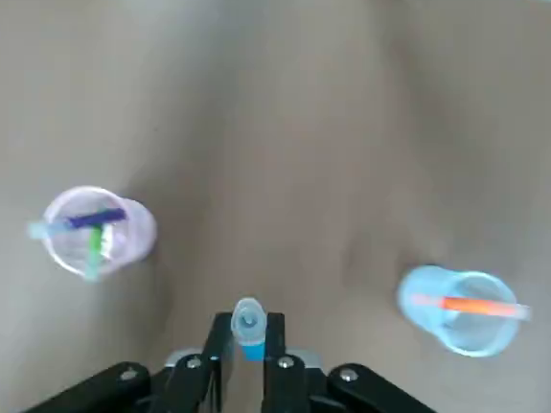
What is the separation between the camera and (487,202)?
511mm

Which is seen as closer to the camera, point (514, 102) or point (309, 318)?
point (309, 318)

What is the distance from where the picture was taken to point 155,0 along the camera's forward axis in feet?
1.611

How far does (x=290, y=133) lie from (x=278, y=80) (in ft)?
0.239

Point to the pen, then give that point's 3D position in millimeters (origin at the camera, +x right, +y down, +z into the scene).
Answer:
[248, 324], at (-11, 48, 150)

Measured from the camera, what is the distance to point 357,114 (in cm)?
50.4

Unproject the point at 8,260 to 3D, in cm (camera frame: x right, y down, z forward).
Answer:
(-33.4, 6.7, 45.5)

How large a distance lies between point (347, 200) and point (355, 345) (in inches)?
7.49

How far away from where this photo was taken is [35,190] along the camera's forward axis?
463 millimetres

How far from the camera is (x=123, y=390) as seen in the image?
0.314 feet

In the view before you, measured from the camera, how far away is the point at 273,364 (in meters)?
0.109

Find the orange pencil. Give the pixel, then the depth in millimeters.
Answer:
(470, 307), 415 millimeters

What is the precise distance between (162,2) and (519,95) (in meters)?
0.507

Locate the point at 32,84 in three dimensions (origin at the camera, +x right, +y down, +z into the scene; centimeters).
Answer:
(-31.2, -15.6, 47.1)

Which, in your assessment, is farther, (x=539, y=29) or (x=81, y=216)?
(x=539, y=29)

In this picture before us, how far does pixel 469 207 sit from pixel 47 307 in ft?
1.857

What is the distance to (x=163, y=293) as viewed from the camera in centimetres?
46.7

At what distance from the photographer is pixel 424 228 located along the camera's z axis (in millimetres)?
502

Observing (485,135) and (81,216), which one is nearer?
(81,216)
